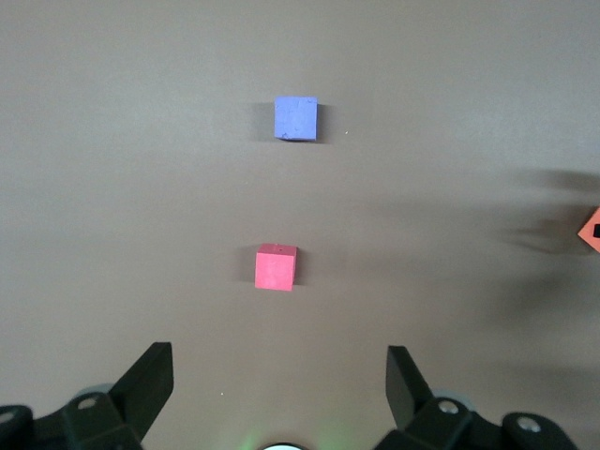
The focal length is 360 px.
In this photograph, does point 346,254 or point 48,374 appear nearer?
point 346,254

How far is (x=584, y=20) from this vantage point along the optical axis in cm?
54.1

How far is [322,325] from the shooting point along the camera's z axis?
0.655 m

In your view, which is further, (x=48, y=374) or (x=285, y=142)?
(x=48, y=374)

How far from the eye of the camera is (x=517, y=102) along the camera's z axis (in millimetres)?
567

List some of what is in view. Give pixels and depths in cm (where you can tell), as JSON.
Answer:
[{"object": "orange block", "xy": [591, 232]}, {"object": "purple-blue cube", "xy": [295, 119], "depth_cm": 53.1}, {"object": "red-pink cube", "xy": [277, 266], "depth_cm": 57.6}]

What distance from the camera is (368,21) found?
1.814ft

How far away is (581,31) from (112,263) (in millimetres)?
848

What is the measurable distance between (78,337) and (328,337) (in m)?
0.472

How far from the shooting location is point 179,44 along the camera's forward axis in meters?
0.571

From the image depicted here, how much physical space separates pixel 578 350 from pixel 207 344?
0.670 metres

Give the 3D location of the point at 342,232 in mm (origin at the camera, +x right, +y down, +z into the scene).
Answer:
(68, 5, 620)

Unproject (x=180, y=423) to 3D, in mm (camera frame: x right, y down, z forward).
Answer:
(-241, 382, 708)

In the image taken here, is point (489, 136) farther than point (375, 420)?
No

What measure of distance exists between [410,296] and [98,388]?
59.5cm

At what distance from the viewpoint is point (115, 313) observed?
0.668 meters

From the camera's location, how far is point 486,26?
548 mm

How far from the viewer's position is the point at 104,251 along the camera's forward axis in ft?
2.115
